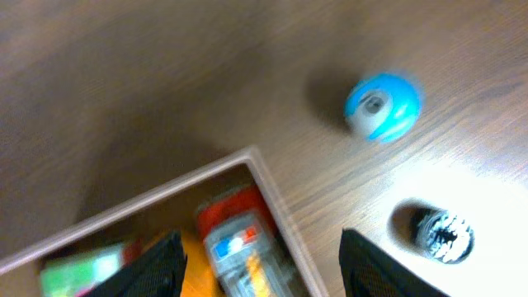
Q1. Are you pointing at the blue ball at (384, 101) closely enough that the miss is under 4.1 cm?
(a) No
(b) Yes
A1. (a) No

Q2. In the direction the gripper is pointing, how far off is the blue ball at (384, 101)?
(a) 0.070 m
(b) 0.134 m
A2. (b) 0.134 m

